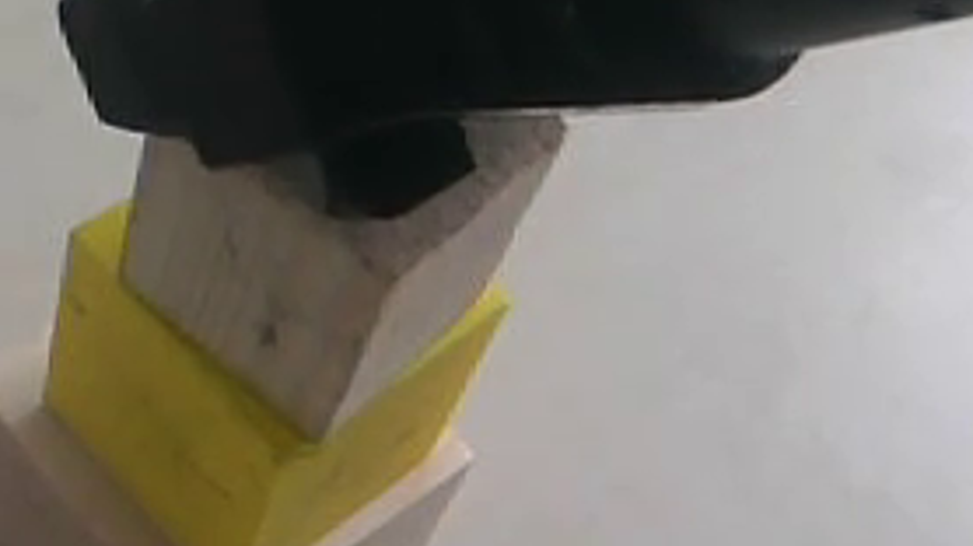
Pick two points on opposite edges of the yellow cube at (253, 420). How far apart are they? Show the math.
True size ≈ 7.8 cm
Opposite edges: (50, 372), (422, 460)
Size in pixels = √((422 - 50)² + (460 - 372)²) = 382 px
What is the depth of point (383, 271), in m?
0.26
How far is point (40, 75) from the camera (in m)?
0.52
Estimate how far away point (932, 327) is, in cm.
52.7
